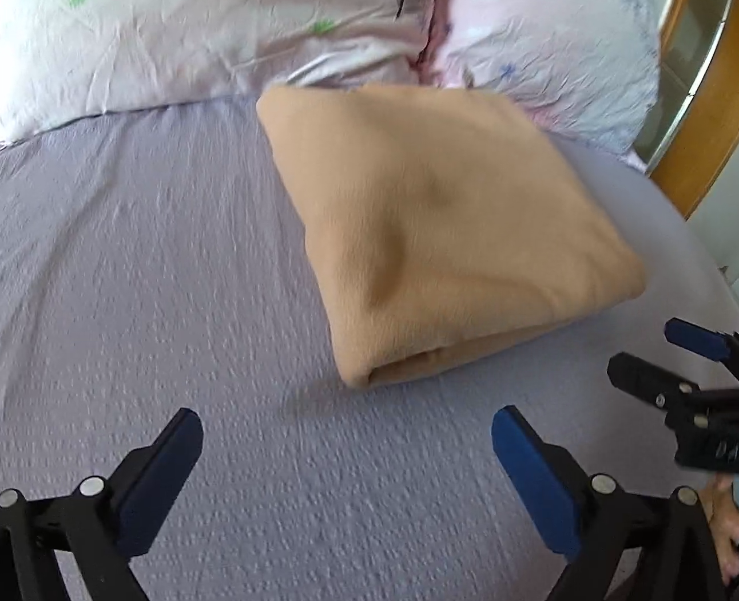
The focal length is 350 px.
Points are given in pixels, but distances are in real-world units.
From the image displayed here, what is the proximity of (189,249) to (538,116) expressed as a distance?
0.487m

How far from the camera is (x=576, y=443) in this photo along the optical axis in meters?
0.144

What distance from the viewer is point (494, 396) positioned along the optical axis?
151 mm

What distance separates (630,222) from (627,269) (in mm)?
222

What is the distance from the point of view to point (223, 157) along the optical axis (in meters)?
0.215

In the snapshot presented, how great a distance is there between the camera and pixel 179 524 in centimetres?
9.2

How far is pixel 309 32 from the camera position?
0.846ft

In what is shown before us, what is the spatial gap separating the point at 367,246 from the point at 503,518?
0.402ft

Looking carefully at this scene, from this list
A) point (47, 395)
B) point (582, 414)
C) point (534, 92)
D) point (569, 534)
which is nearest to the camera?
point (569, 534)

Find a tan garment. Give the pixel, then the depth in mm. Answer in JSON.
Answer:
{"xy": [441, 227], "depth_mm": 147}

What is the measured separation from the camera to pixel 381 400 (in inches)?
5.48

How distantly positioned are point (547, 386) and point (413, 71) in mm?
357

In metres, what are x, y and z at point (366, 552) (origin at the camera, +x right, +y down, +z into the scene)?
(0.001, 0.089, 0.102)

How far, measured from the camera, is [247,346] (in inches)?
5.49

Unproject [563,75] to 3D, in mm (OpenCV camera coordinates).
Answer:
(261, -298, 343)

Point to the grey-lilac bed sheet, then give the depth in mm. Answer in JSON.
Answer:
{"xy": [120, 296], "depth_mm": 137}

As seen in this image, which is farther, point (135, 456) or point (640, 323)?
point (640, 323)

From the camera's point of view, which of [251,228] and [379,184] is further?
[251,228]

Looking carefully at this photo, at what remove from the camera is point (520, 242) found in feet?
0.528
